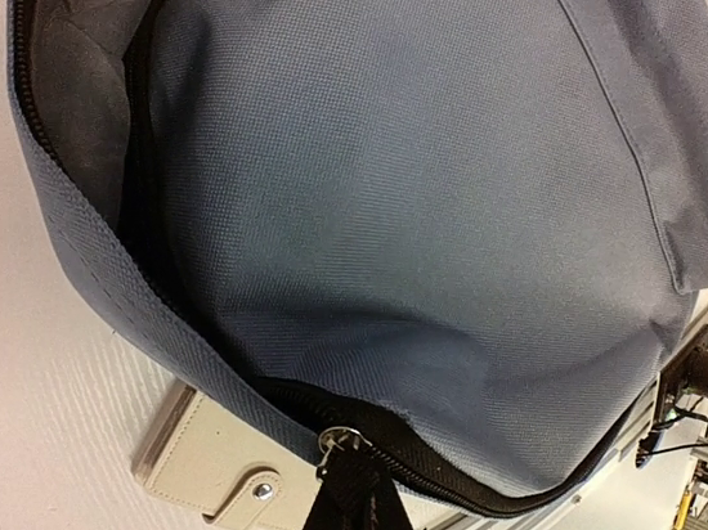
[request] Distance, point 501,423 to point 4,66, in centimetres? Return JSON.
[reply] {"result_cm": 23.8}
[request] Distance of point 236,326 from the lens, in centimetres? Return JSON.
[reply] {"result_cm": 12.0}
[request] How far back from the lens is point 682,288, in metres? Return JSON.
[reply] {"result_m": 0.168}
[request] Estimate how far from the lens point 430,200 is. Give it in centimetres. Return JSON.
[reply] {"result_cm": 13.7}
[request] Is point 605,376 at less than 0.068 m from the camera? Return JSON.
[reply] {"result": false}
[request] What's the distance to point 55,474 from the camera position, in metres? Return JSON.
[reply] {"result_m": 0.162}
